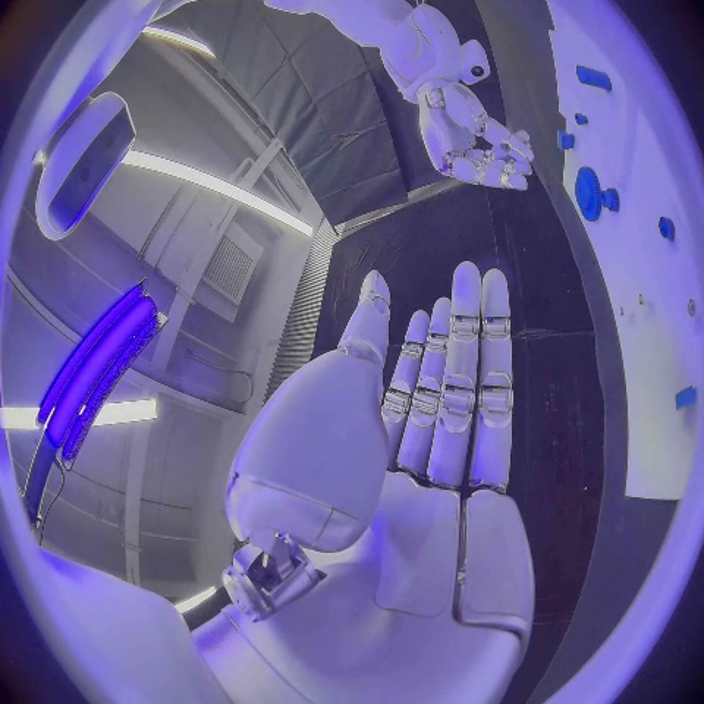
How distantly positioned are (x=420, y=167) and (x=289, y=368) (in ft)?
4.787

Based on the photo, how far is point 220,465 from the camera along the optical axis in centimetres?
161.8

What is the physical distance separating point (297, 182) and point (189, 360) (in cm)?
205.6

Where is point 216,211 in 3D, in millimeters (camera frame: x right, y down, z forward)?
(-1452, -1206, 1571)

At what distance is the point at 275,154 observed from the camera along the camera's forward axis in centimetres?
187.4

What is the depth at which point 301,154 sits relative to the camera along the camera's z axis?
973 millimetres

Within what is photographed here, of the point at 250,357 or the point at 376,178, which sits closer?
the point at 376,178

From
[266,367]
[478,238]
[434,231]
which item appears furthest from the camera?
[266,367]

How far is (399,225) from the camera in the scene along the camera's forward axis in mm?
1121

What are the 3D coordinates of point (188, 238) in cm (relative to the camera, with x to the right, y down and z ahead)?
(-167.0, -94.3, 144.1)

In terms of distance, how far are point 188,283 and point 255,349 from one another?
90.6 centimetres

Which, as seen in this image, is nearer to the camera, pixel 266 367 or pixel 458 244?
pixel 458 244

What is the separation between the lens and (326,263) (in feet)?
5.199

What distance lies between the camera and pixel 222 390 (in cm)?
186.5

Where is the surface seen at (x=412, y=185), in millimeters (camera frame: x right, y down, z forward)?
(370, -880, 1074)

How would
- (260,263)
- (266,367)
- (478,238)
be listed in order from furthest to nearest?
1. (260,263)
2. (266,367)
3. (478,238)

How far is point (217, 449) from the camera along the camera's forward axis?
1663 mm

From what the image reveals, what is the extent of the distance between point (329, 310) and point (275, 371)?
0.726m

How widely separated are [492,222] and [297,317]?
1.509m

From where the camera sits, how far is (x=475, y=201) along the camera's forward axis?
80.7 centimetres

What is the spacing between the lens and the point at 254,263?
2.114 metres

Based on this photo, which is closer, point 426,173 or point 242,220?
point 426,173

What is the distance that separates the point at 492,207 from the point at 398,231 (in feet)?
1.820
